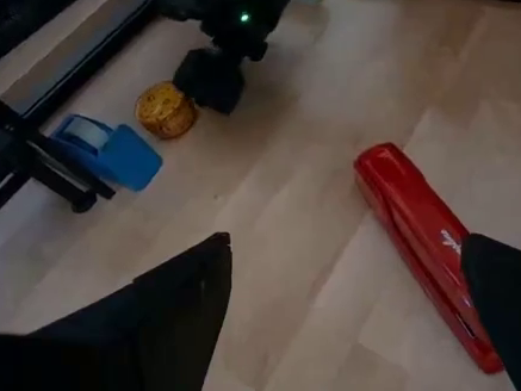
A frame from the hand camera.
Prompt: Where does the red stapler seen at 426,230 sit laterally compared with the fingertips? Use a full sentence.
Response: To line the gripper up with the red stapler seen at 426,230, it needs to move 7 centimetres right.

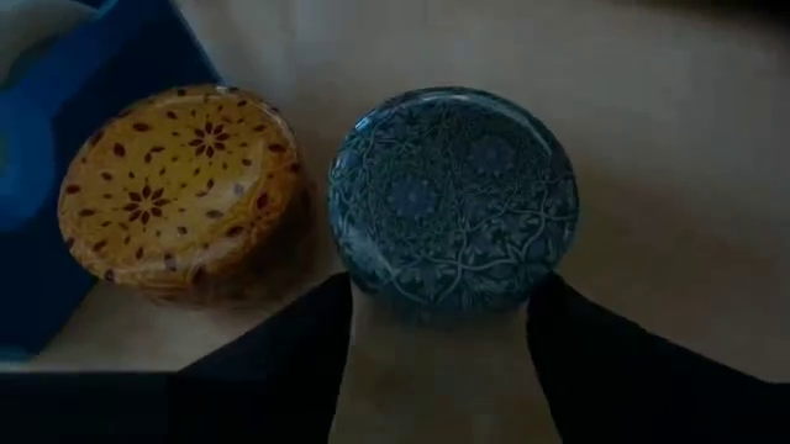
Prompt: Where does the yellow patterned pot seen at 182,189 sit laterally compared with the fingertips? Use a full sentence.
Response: To line the gripper up with the yellow patterned pot seen at 182,189, it needs to move 7 centimetres left.

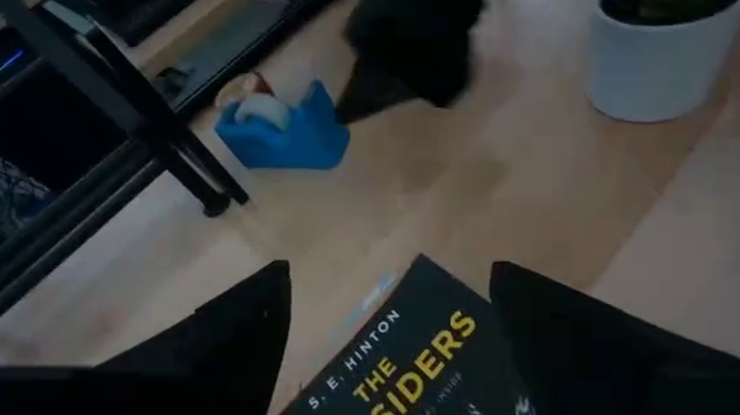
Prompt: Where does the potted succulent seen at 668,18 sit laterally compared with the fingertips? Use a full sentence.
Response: To line the gripper up with the potted succulent seen at 668,18, it needs to move 17 centimetres right.

